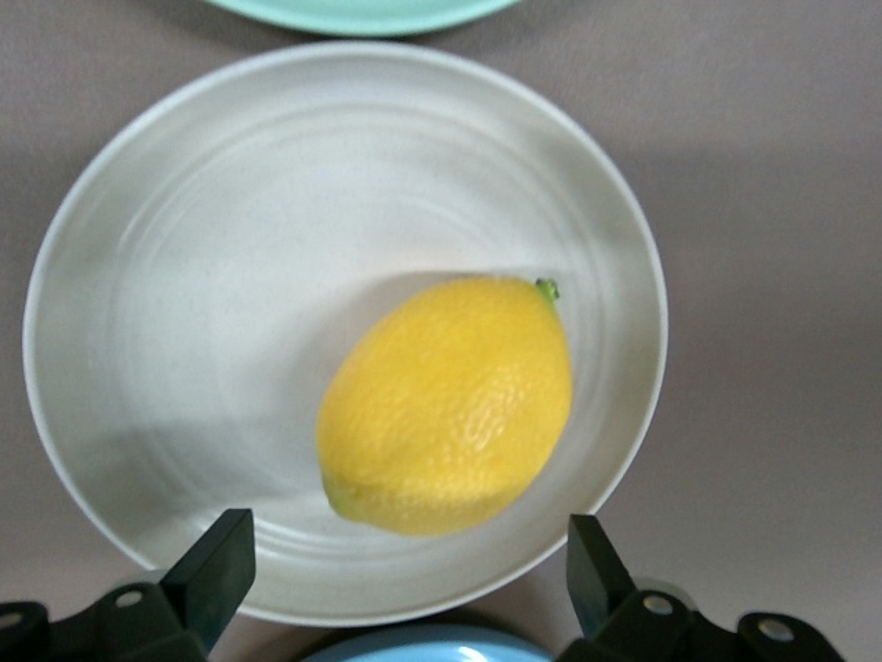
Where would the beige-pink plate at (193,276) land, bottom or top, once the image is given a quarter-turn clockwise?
top
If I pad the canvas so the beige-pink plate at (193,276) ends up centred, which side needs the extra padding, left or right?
left
